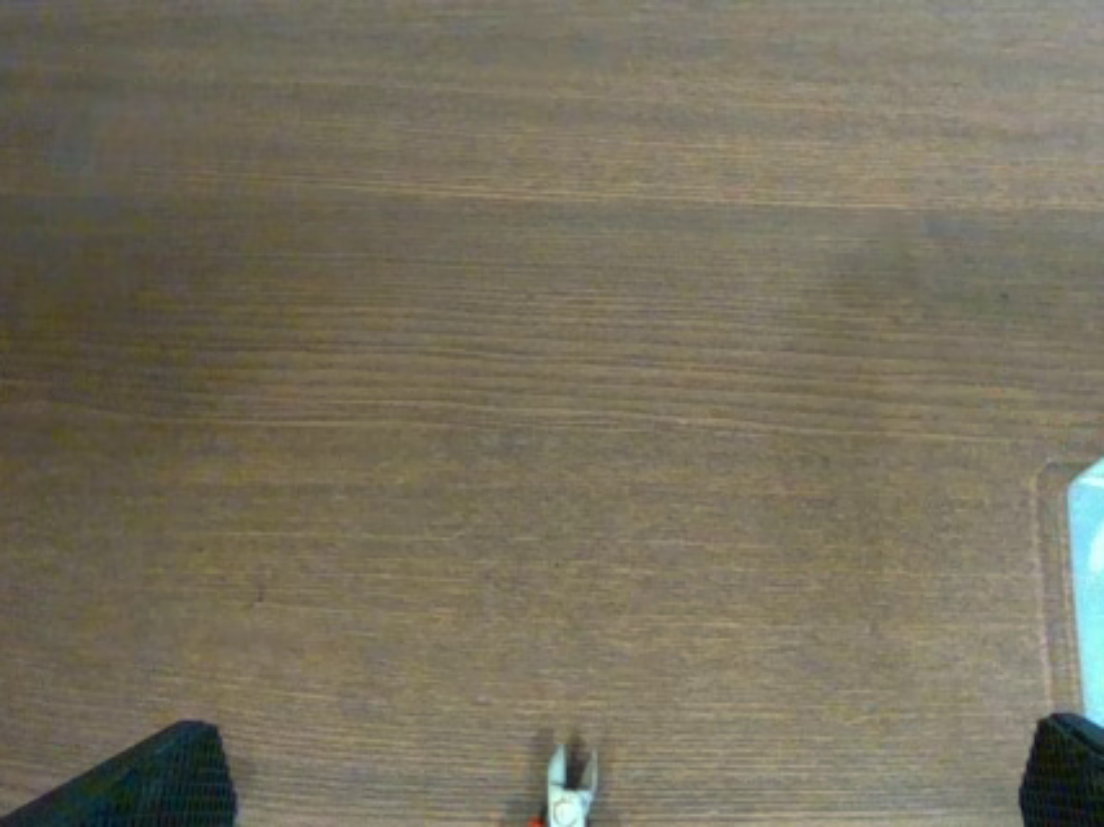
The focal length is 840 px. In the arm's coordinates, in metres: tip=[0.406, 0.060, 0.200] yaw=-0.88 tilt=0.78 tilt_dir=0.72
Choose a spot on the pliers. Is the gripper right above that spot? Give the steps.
Pliers: at (564, 825)
Where the gripper would land: (644, 754)
Gap right in the image ≈ -0.026 m
Gap up in the image ≈ -0.022 m
Image right, in the arm's axes = (cos(yaw), sin(yaw)) = (cos(-0.88), sin(-0.88)) = (0.637, -0.771)
Image up, in the arm's axes = (-sin(yaw), cos(yaw)) = (0.771, 0.637)
Move = gap right × image right + gap up × image up = -0.026 × (0.637, -0.771) + (-0.022) × (0.771, 0.637) = (-0.034, 0.006) m
Target = tip + move = (0.406, 0.060) + (-0.034, 0.006) = (0.372, 0.066) m
Length of the move = √((-0.034)² + 0.006²) = 0.035 m
Lined up (within 0.02 m)? 0.035 ≥ 0.02, so no
